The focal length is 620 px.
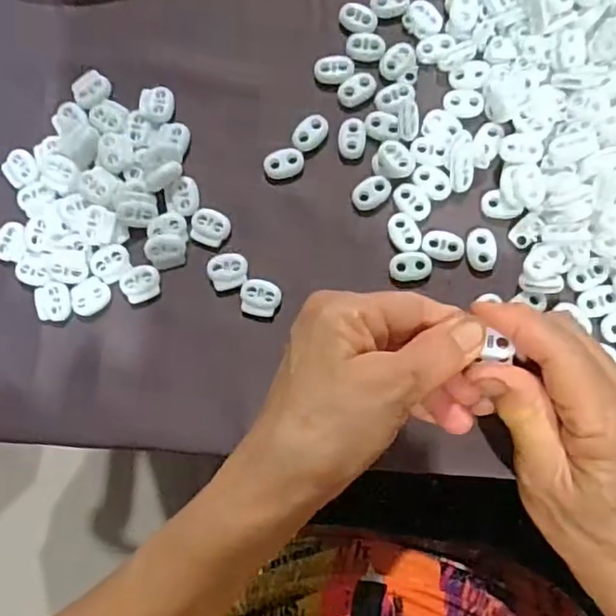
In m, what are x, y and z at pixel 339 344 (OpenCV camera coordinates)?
(0.012, 0.014, 0.226)

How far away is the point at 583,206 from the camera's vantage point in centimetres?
31.0

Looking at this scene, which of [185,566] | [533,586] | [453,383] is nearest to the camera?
[185,566]

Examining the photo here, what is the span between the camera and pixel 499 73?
0.33 metres

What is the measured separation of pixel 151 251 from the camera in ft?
1.12

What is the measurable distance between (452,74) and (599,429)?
21.2 cm

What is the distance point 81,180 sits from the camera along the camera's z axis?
34.5 cm

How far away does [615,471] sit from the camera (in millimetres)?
228

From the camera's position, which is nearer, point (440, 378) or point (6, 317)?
point (440, 378)

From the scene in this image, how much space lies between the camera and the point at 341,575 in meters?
0.32

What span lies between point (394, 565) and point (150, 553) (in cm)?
14.8

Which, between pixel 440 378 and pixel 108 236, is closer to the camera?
pixel 440 378

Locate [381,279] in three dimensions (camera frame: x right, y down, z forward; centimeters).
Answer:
(4.0, -1.5, 33.1)

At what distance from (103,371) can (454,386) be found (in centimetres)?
19.0

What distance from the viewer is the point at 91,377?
340 mm

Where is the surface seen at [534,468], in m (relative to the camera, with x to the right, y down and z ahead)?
(0.092, 0.065, 0.245)

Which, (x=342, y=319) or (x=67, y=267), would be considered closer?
(x=342, y=319)

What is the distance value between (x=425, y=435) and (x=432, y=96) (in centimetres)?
18.5

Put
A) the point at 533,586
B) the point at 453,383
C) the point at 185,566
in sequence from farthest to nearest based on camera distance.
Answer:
1. the point at 533,586
2. the point at 453,383
3. the point at 185,566

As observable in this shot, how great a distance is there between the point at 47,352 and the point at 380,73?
9.58 inches

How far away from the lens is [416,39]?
34.9 cm

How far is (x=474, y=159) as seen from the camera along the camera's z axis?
0.33 meters

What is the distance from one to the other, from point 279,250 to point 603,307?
0.567 ft
